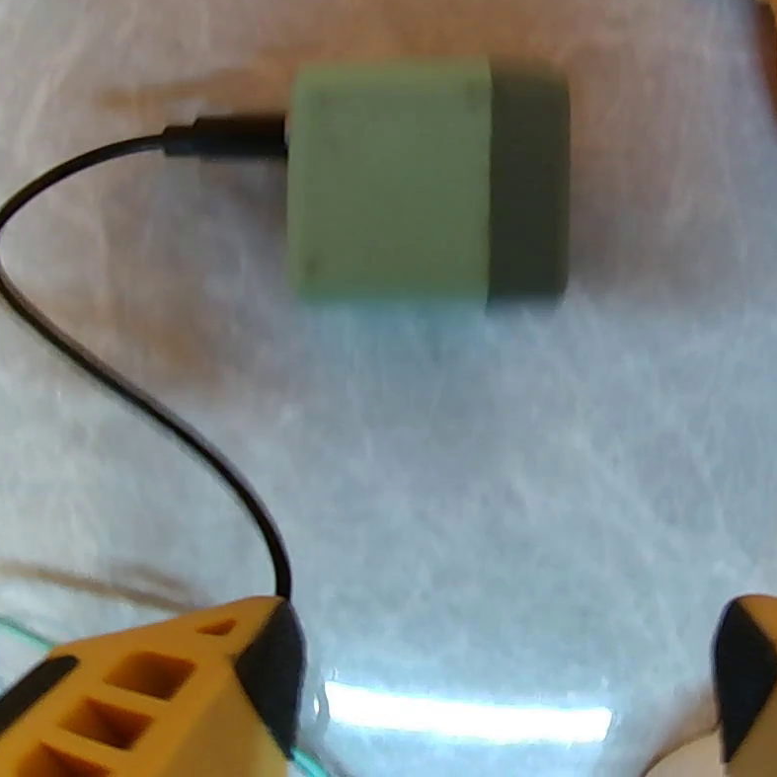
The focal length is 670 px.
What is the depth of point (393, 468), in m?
0.135
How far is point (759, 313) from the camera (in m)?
0.149
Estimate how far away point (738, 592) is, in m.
0.154
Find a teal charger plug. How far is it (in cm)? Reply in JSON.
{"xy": [427, 171], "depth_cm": 10.3}
